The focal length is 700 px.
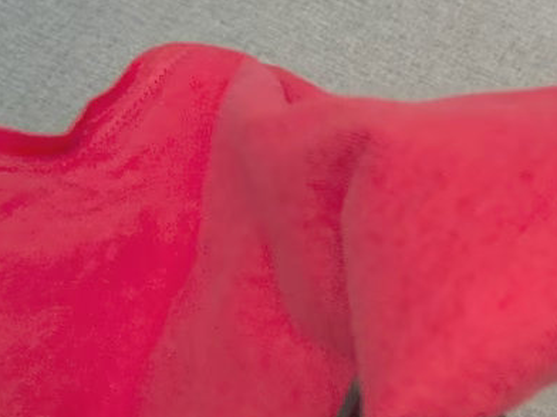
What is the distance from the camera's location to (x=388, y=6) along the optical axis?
31.9 centimetres

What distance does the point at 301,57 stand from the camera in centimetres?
30.2

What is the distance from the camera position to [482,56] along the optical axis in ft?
1.000

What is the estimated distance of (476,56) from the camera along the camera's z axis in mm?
305

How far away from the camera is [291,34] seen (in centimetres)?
30.8

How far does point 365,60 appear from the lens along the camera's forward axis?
301 mm
